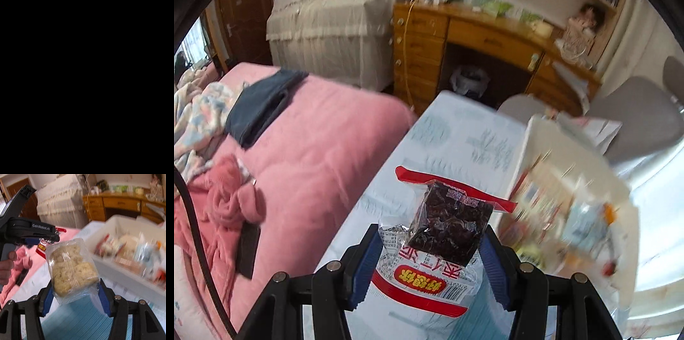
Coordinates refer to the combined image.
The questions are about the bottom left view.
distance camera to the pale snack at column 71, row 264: 11 centimeters
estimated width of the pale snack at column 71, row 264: 6 centimeters
